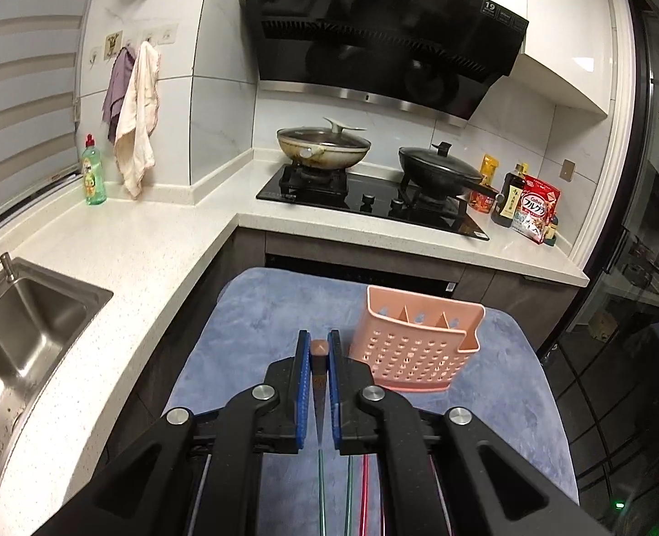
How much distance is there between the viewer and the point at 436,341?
339mm

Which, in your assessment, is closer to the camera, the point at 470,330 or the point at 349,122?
the point at 470,330

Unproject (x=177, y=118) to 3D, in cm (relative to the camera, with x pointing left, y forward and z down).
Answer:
(38.5, 56.4, -38.1)

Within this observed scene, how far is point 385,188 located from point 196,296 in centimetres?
79.7

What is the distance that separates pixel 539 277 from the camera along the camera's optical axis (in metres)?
0.768

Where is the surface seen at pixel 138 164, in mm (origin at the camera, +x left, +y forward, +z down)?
(498, 573, -272)

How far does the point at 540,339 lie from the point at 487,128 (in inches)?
38.86

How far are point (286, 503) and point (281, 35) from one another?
1193 mm

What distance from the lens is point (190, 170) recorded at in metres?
0.647

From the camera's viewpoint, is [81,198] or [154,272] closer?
[154,272]

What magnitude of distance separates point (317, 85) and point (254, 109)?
30.2cm

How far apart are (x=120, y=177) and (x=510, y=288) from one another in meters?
1.306

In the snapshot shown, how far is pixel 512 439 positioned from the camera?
12.95 inches

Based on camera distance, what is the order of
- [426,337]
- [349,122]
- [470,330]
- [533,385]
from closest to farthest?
[426,337] < [470,330] < [533,385] < [349,122]

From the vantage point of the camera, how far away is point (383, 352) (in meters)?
0.365

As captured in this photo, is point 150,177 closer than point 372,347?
No

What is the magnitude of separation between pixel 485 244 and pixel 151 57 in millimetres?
1109

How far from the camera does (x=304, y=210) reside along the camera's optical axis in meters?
0.767

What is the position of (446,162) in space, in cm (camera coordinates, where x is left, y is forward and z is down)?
(-38.7, 81.7, -34.3)

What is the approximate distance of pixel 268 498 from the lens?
0.784 ft

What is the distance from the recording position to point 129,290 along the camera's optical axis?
39.3 cm

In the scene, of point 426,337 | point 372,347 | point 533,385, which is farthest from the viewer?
point 533,385

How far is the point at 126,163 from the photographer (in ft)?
1.915
